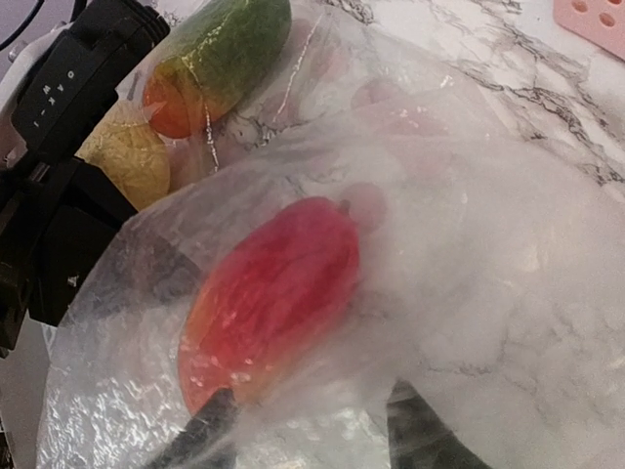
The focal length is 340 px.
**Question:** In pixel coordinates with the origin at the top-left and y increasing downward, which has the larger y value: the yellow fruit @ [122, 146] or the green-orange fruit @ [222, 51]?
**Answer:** the yellow fruit

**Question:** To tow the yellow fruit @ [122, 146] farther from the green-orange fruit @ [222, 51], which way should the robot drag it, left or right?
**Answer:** left

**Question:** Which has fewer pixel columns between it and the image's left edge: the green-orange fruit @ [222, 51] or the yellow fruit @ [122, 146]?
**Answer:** the yellow fruit

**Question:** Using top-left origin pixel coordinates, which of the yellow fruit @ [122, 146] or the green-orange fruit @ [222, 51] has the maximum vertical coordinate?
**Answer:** the yellow fruit

